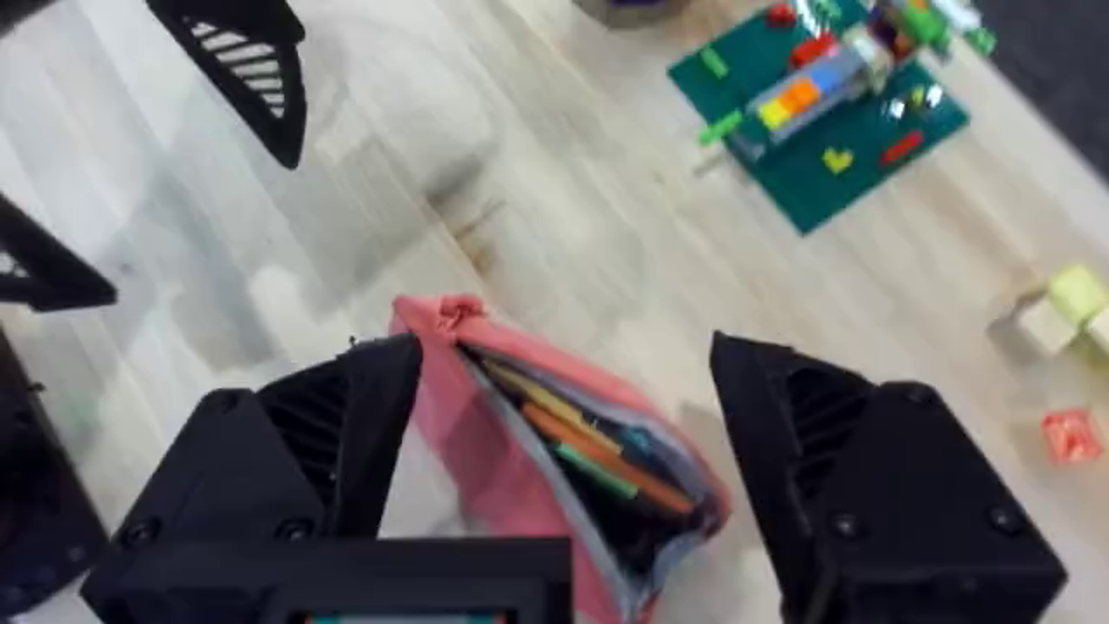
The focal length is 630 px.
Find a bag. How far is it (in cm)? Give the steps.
Position in the image: (633, 475)
Opposite edges: (394, 315), (679, 561)
Size in pixels = sqrt((679 - 394)^2 + (561 - 315)^2) = 376 px
Real size: about 21.3 cm
Depth = focal length * real size / size in pixels = 630 * 21.3 / 376 = 35.7 cm
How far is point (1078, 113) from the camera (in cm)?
139.1
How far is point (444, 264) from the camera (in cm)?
44.1
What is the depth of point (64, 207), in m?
0.451
